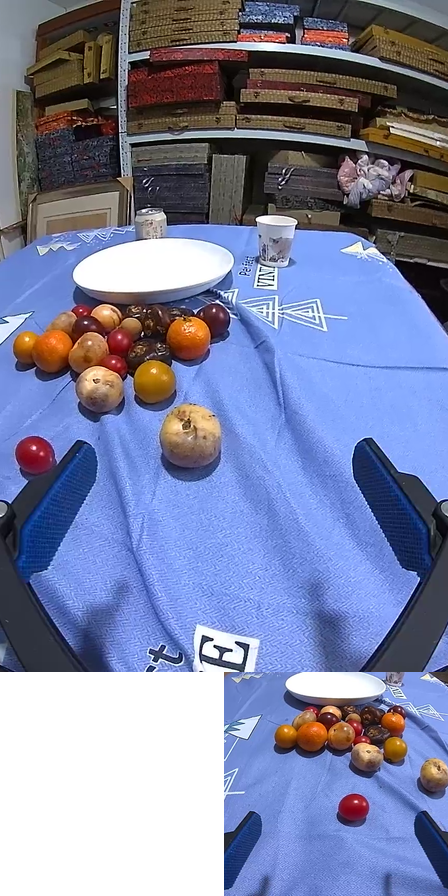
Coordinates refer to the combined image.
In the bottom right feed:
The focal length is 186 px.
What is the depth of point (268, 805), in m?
0.213
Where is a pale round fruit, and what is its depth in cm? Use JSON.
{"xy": [435, 774], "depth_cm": 21.9}
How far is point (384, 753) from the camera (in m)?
0.274
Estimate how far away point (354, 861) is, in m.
0.163
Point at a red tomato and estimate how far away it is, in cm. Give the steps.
Position in the image: (353, 807)
Edges: (337, 807), (369, 807)
Size in pixels = 369 - 337 = 32 px
Physical size ≈ 3.4 cm
Distance = focal length · physical size / size in pixels = 186 · 3.4 / 32 = 19.8 cm
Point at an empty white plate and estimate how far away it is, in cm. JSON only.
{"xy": [335, 687], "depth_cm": 48.8}
